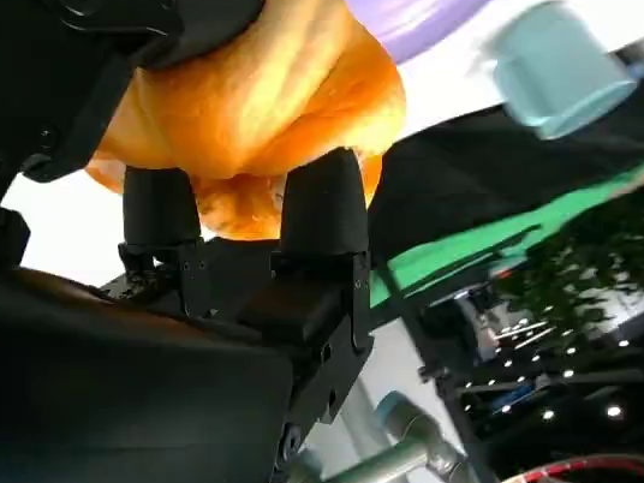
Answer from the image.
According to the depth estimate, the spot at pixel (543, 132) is forty-two centimetres from the camera.
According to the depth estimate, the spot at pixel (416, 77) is forty-one centimetres from the camera.
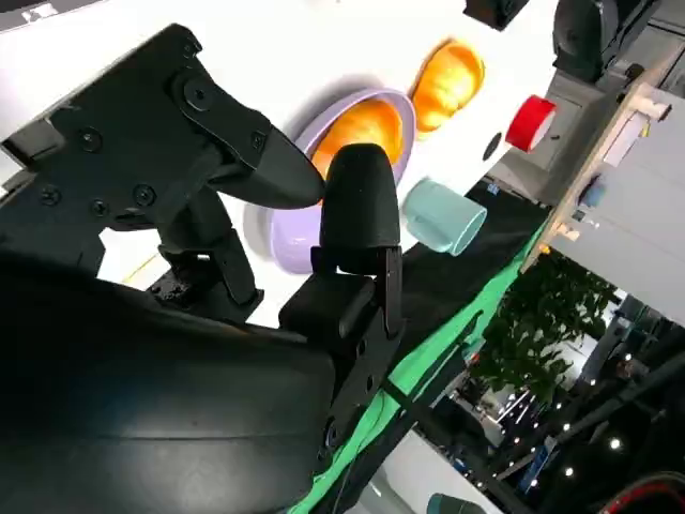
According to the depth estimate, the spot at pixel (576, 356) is three hundred seventy-one centimetres from the camera.
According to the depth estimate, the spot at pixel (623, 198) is one hundred ninety-seven centimetres from the camera.
